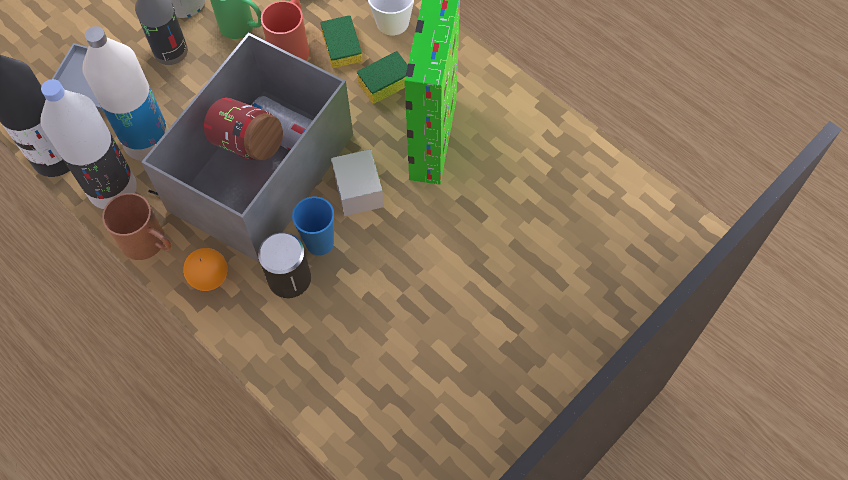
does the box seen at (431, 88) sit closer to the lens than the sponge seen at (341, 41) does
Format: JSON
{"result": true}
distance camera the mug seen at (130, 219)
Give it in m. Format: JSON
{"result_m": 1.7}
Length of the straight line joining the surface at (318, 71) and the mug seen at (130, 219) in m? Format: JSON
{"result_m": 0.4}
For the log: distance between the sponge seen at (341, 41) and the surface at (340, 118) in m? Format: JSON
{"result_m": 0.2}
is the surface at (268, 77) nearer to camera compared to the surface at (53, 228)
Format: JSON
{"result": true}
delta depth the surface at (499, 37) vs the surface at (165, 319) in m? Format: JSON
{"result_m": 0.4}
